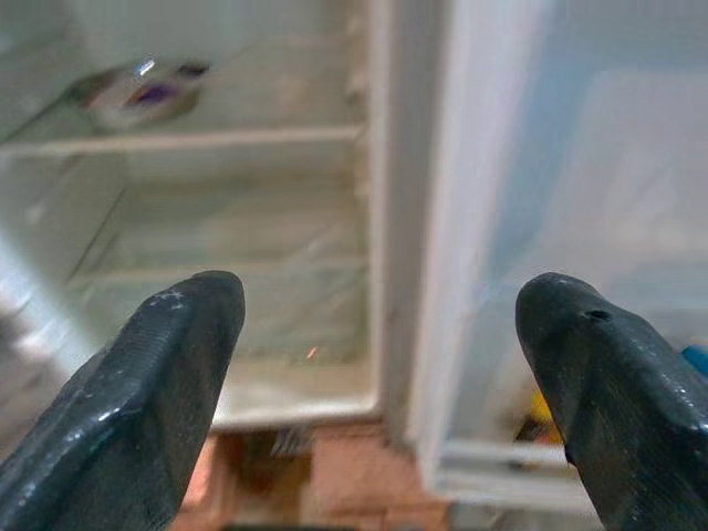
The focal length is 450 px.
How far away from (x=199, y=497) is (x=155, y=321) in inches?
25.66

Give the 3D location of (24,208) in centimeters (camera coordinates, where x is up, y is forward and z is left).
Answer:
(6.3, 49.4, 36.0)

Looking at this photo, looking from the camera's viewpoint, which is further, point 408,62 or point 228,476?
point 228,476

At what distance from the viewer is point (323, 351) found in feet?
2.250

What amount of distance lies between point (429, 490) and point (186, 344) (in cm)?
51.0

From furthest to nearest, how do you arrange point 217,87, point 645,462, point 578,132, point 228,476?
point 228,476 > point 217,87 > point 578,132 > point 645,462

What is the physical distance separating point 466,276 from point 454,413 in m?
0.229

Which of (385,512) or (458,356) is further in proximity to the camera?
(385,512)

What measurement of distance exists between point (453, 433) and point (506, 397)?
67 millimetres

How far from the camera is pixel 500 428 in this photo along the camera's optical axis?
1.607 feet

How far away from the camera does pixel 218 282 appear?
8.8 cm

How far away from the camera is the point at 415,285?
15.98 inches

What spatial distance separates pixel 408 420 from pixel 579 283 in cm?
50.4

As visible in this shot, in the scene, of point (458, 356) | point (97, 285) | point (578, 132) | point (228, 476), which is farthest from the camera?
point (228, 476)

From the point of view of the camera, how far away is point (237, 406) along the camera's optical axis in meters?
0.655

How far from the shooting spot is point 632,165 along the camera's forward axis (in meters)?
0.283

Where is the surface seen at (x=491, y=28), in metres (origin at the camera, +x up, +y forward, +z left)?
(0.105, 0.197, -0.061)

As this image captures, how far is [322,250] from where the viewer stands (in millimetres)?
574

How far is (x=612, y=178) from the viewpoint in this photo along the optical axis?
29.1 centimetres

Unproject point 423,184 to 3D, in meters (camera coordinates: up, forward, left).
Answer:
(0.061, 0.336, -0.052)

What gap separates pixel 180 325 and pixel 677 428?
0.070 meters

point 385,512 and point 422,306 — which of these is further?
point 385,512

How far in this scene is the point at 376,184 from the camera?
1.213ft
